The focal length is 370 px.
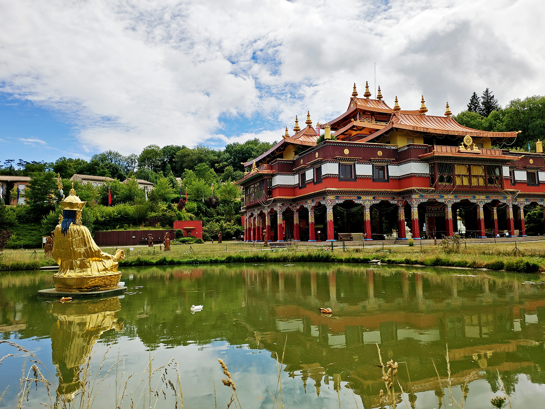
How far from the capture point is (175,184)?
76.3m

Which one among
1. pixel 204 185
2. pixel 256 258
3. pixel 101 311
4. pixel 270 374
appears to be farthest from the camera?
pixel 204 185

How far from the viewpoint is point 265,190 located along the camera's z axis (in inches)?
1492

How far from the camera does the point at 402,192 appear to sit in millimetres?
32219

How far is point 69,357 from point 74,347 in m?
0.56

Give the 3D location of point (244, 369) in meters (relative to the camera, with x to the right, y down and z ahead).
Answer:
(-0.43, 2.53, 5.72)

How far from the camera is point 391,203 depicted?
3434cm

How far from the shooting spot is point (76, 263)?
12305 millimetres

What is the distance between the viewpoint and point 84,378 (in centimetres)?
344

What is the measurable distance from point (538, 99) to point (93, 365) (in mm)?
70204

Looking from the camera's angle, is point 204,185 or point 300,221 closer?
point 300,221

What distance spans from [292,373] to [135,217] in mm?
49451

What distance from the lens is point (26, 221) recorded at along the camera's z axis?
146 feet

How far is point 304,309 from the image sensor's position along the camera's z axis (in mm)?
9547

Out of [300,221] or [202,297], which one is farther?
[300,221]

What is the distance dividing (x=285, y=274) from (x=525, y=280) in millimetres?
9119

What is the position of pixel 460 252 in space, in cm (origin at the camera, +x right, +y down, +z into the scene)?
(964, 244, 1906)

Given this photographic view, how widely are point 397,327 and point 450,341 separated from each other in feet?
3.79

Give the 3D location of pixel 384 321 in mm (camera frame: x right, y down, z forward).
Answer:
(2433, 2559, 8133)

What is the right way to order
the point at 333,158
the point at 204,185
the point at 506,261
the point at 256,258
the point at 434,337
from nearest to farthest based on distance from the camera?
the point at 434,337 < the point at 506,261 < the point at 256,258 < the point at 333,158 < the point at 204,185

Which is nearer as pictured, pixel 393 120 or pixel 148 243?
pixel 393 120

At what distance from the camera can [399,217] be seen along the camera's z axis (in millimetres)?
32469

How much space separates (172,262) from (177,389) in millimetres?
18369
